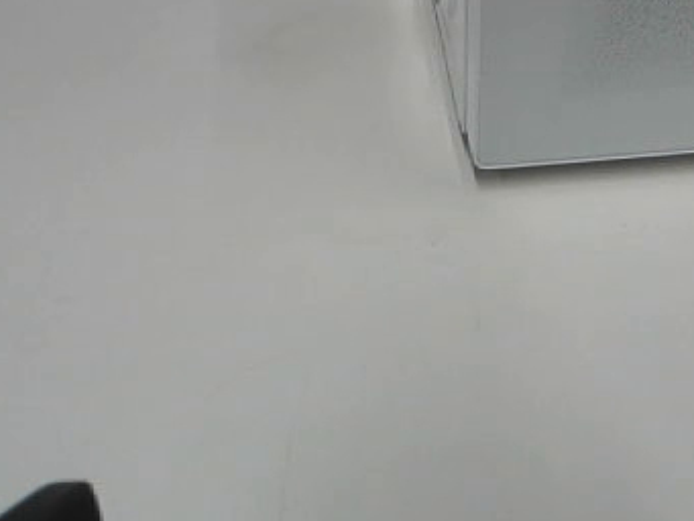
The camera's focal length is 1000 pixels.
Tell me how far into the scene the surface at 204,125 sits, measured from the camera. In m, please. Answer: It's 0.588 metres away.
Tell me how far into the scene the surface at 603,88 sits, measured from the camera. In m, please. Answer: It's 0.491 metres away.
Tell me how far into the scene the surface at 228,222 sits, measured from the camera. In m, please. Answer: It's 0.531 metres away.
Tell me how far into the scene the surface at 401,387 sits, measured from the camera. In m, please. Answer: It's 0.448 metres away.
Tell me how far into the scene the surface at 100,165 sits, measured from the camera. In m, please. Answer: It's 0.569 metres away.
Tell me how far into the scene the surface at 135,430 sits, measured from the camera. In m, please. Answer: It's 0.445 metres away.
